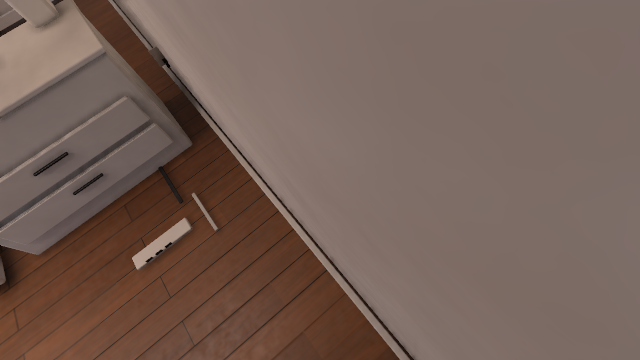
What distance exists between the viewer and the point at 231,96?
1.647 ft

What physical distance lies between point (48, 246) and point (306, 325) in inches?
63.66

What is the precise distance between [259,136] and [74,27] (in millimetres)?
1531

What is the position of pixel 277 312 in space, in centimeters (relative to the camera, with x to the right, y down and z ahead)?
(-20.0, 62.4, 148.8)

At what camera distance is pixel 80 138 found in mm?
1541

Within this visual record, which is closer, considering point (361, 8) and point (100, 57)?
point (361, 8)

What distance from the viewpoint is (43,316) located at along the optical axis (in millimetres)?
1688

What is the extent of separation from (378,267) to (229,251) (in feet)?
4.572

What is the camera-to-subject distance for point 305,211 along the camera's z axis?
2.704ft

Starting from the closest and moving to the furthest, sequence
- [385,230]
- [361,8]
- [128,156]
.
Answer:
[361,8], [385,230], [128,156]

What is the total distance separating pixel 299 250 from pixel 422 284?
1373 millimetres

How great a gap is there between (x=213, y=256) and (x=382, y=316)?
96.6 cm

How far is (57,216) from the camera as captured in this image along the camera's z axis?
173.7 centimetres

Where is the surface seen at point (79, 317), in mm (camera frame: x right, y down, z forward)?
(-1255, 717, 1650)

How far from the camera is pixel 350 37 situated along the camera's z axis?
112mm

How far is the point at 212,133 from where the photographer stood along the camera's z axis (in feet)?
6.787

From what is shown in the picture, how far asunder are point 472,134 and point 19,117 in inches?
72.90

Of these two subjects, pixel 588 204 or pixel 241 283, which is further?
pixel 241 283

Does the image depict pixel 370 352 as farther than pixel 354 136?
Yes

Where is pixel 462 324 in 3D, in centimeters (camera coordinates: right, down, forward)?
(11.3, 11.5, 25.2)

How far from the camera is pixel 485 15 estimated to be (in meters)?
0.065

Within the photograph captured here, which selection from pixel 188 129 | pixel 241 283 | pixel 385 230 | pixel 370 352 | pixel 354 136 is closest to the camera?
pixel 354 136

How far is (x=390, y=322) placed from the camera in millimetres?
972
